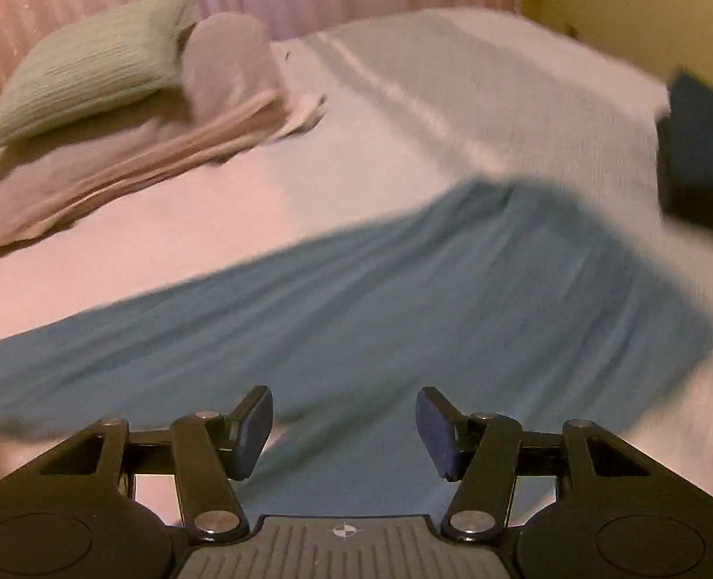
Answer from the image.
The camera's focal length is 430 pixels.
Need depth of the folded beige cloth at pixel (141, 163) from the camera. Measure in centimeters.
around 62.8 cm
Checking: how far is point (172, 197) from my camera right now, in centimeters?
around 60.8 cm
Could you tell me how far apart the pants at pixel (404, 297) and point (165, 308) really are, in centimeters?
around 25.4 cm
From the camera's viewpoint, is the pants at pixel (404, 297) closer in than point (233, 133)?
yes
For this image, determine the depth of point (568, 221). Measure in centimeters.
around 43.1 cm
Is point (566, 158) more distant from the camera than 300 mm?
yes
